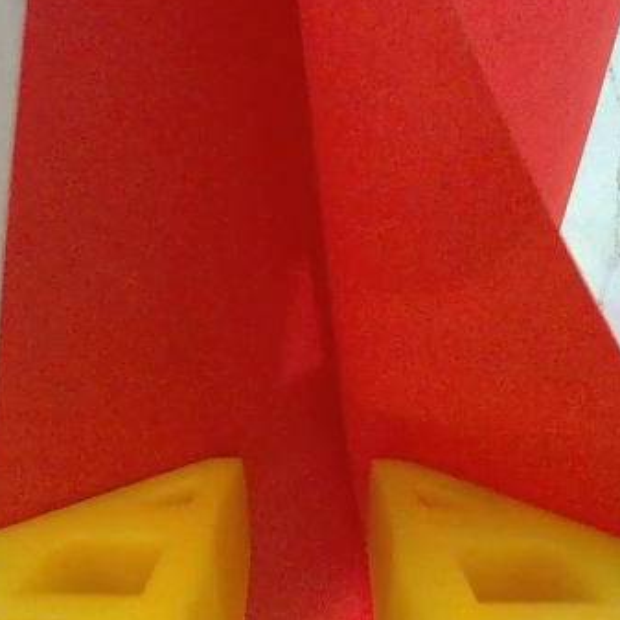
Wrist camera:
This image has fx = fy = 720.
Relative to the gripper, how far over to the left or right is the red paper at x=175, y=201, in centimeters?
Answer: Left 1.3 cm.
